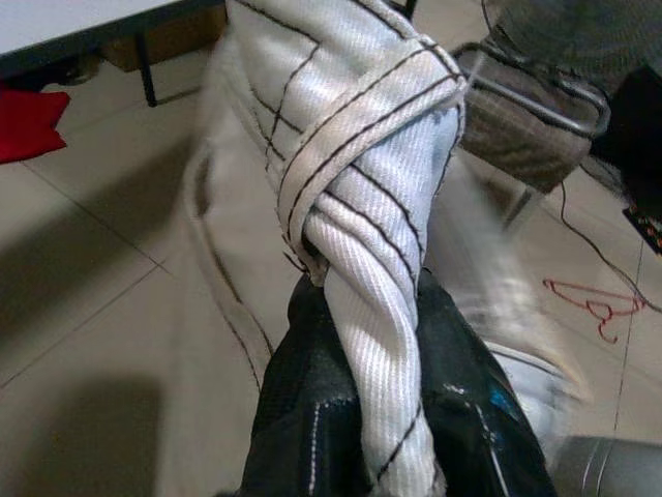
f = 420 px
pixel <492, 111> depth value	0.901 meters
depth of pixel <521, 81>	0.968 meters
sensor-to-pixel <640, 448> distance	0.316 meters
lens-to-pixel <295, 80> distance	0.075 meters
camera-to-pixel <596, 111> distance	0.934 meters
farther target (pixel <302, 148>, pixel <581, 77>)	pixel <581, 77>
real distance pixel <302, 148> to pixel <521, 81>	1.072 meters
